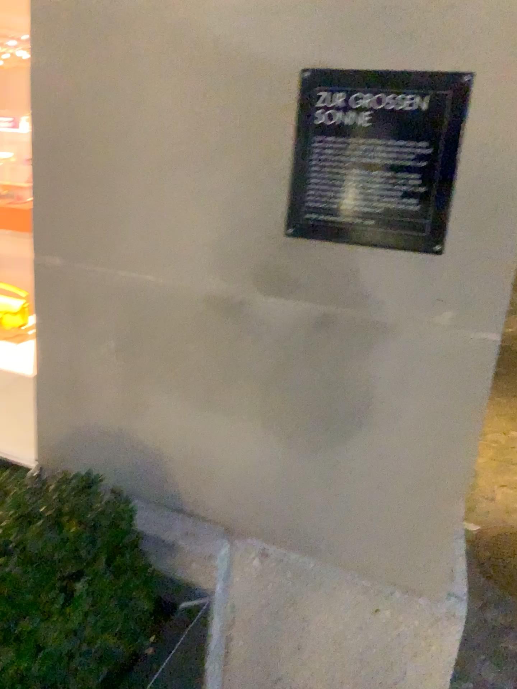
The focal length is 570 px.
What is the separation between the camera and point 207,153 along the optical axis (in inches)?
42.4

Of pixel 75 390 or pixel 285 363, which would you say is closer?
pixel 285 363

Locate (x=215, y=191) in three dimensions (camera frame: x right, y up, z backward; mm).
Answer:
(-80, 277, -1087)

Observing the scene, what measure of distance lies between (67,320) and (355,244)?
26.2 inches

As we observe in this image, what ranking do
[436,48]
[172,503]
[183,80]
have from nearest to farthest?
[436,48] → [183,80] → [172,503]

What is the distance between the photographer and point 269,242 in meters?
1.08

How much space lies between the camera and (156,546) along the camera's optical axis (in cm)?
118

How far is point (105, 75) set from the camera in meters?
1.12

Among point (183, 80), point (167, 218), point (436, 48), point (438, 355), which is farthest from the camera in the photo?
point (167, 218)

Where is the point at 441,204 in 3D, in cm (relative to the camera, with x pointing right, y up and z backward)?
(30, 22, -94)

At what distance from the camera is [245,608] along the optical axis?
124cm

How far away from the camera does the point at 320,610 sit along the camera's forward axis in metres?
1.17

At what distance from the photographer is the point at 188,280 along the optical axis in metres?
1.15

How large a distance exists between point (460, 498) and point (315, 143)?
687 mm

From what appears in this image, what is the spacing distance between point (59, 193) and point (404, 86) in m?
0.72

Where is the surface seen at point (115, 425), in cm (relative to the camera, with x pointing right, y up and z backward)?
(-32, -20, -129)

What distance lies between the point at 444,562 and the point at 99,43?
3.92ft

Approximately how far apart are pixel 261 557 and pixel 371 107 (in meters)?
0.90

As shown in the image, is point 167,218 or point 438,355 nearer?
point 438,355

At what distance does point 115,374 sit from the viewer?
1.27 meters

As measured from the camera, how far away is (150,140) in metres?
1.12

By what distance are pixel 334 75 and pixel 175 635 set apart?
1.04 metres
